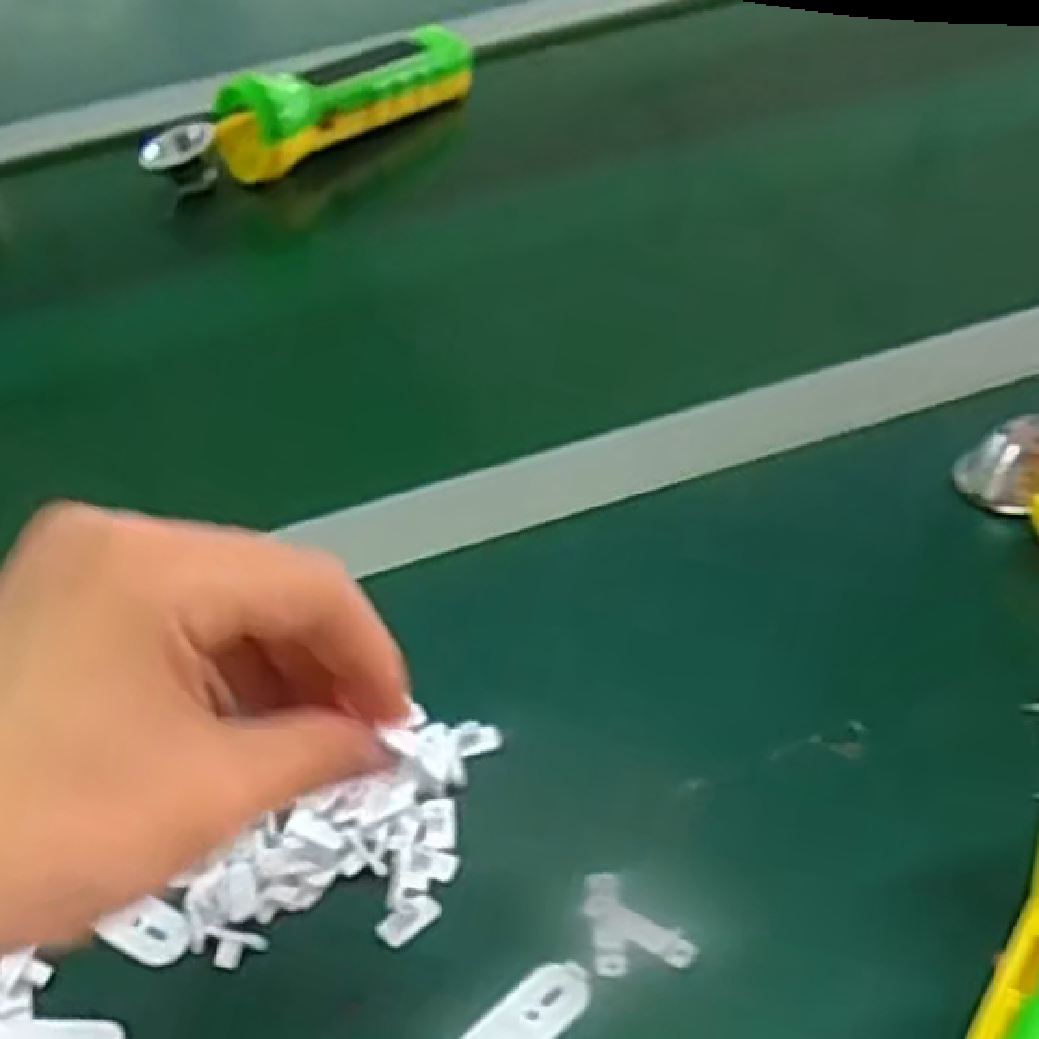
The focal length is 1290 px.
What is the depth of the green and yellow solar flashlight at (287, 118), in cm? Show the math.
Endpoints: (145, 170), (460, 36)
True size ≈ 20.5 cm
Size in pixels = √((460 - 145)² + (170 - 36)²) = 342 px
Depth = focal length · true size / size in pixels = 1290 · 20.5 / 342 = 77.3 cm
